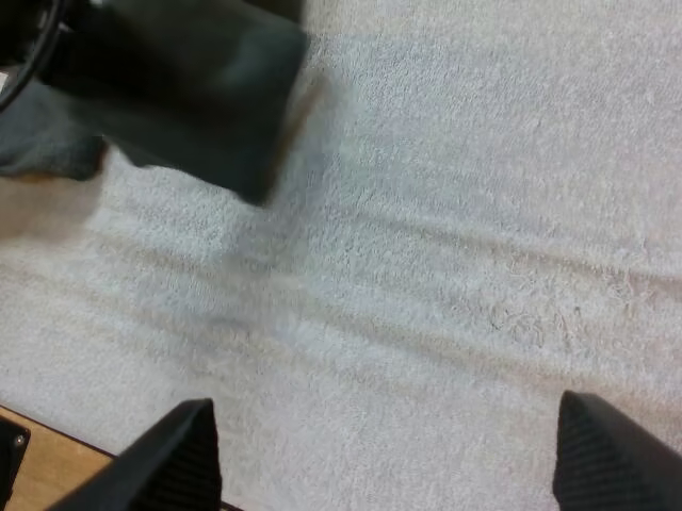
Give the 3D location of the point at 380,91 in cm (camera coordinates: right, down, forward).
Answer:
(2.2, -12.1, 44.9)

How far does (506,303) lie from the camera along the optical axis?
38.6 centimetres

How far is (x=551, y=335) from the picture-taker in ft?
1.219

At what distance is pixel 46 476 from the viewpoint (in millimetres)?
465

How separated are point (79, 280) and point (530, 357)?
1.161ft

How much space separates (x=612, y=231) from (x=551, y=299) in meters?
0.051

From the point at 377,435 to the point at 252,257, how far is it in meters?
0.157

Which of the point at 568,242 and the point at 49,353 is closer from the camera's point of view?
the point at 568,242

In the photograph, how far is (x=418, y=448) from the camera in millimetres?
386

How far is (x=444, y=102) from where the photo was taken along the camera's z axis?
42.6 cm

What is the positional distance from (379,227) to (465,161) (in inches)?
2.69

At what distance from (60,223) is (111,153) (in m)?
0.073

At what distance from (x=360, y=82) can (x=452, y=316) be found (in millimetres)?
181

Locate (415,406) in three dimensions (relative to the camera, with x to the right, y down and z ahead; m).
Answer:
(0.040, 0.085, 0.393)

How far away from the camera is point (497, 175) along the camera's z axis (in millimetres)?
399

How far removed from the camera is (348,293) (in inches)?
16.86

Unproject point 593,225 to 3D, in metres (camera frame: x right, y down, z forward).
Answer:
(0.139, -0.023, 0.372)

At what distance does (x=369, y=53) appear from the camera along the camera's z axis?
1.513ft

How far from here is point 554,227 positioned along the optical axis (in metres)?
0.380
